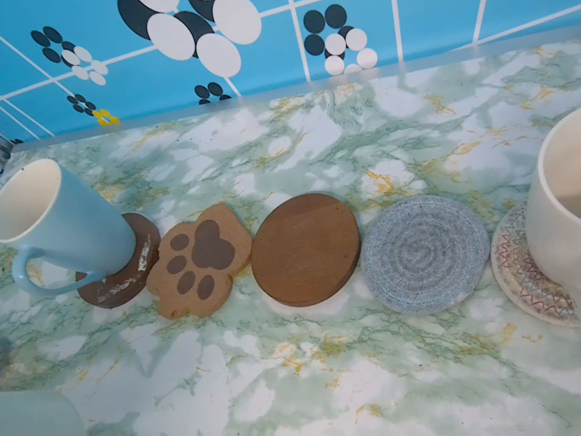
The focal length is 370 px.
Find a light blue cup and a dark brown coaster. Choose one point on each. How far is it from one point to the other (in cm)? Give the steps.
Light blue cup: pixel (53, 219), depth ~ 33.1 cm
Dark brown coaster: pixel (306, 244), depth ~ 35.5 cm
Difference across the image ~ 22.8 cm
Depth difference = 35.5 - 33.1 = 2.4 cm
Distance = sqrt(difference across the image**2 + depth difference**2) = sqrt(22.8**2 + 2.4**2) = 22.9 cm
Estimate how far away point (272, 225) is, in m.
0.378
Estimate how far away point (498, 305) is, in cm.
29.2
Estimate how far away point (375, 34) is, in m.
0.433
